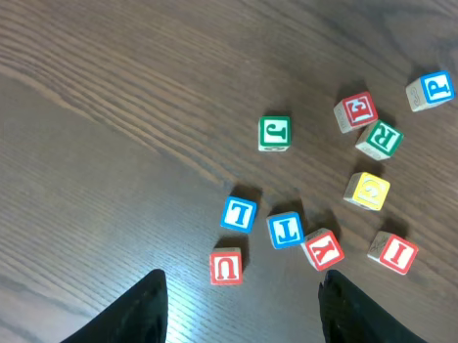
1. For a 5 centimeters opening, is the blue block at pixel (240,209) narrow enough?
Yep
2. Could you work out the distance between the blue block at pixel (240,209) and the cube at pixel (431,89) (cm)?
Roughly 22.8 centimeters in a straight line.
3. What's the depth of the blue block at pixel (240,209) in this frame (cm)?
Estimated at 31.0 centimeters.
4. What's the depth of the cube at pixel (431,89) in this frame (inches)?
Close to 12.6 inches.
